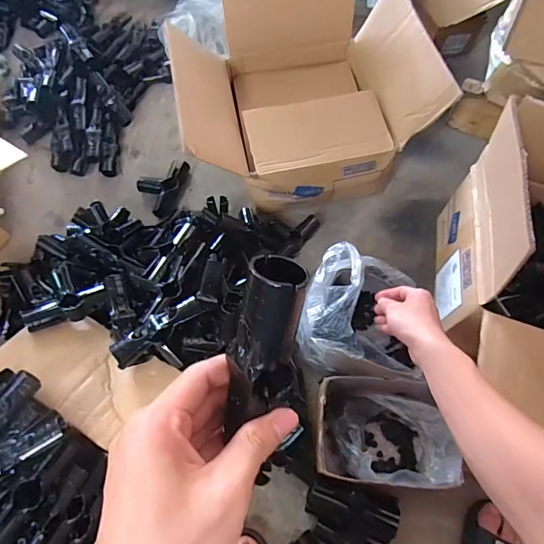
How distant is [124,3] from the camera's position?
116.6 cm

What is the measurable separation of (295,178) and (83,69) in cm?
57.8

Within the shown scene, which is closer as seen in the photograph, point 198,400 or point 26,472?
point 198,400

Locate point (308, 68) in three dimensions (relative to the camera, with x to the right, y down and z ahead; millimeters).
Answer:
(83, -457, 934)

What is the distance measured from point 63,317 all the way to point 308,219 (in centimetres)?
47.2

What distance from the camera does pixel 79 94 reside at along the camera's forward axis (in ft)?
3.105

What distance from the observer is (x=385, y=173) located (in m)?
0.851

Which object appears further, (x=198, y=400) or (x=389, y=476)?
(x=389, y=476)

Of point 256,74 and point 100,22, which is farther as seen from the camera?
point 100,22

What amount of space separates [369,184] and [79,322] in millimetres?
585

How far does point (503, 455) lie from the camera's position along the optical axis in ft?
1.194

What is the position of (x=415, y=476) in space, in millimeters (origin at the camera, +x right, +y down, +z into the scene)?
(214, 303, 593)

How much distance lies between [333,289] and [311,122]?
35.4 cm

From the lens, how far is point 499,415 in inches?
15.29

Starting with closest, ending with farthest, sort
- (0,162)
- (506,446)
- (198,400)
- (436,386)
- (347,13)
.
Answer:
(198,400) < (506,446) < (436,386) < (0,162) < (347,13)

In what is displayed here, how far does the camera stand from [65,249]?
2.481 ft

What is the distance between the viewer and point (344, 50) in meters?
0.923

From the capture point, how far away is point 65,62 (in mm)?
967

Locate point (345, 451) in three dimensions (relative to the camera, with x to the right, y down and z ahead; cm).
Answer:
(11.4, 27.9, 62.4)

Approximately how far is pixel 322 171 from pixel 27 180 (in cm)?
60.9

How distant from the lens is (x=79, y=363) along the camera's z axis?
0.602 metres

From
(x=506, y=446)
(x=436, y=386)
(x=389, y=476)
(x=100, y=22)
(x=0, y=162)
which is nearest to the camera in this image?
(x=506, y=446)

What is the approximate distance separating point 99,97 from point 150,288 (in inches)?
21.77
